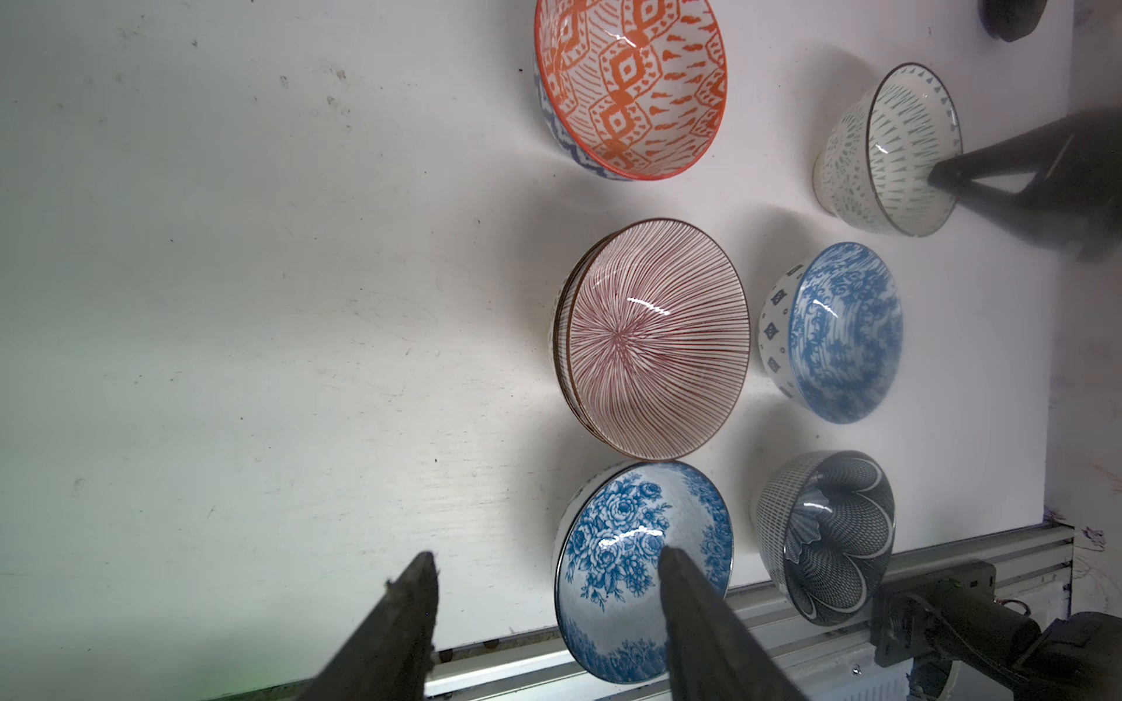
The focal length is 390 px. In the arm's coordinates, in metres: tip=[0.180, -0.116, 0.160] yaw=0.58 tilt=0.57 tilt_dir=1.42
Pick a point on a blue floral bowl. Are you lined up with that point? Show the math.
Blue floral bowl: at (831, 319)
Spot straight below the gripper: (454, 423)
Gap right in the image ≈ 0.298 m
Gap up in the image ≈ 0.057 m
Image right, in the arm's axes = (cos(yaw), sin(yaw)) = (cos(0.58), sin(0.58)) = (0.836, 0.548)
Image up, in the arm's axes = (-sin(yaw), cos(yaw)) = (-0.548, 0.836)
Move = gap right × image right + gap up × image up = 0.298 × (0.836, 0.548) + 0.057 × (-0.548, 0.836) = (0.218, 0.211) m
Goal = tip + move = (0.180, -0.116) + (0.218, 0.211) = (0.398, 0.095) m
Distance to move = √(0.218² + 0.211²) = 0.303 m
Lined up (within 0.02 m)? 0.303 ≥ 0.02, so no
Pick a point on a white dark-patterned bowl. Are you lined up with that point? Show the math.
White dark-patterned bowl: at (824, 509)
Spot straight below the gripper: (454, 423)
Gap right in the image ≈ 0.292 m
Gap up in the image ≈ -0.089 m
Image right, in the arm's axes = (cos(yaw), sin(yaw)) = (cos(0.58), sin(0.58)) = (0.836, 0.548)
Image up, in the arm's axes = (-sin(yaw), cos(yaw)) = (-0.548, 0.836)
Move = gap right × image right + gap up × image up = 0.292 × (0.836, 0.548) + (-0.089) × (-0.548, 0.836) = (0.293, 0.086) m
Goal = tip + move = (0.180, -0.116) + (0.293, 0.086) = (0.473, -0.030) m
Distance to move = √(0.293² + 0.086²) = 0.305 m
Lined up (within 0.02 m)? 0.305 ≥ 0.02, so no
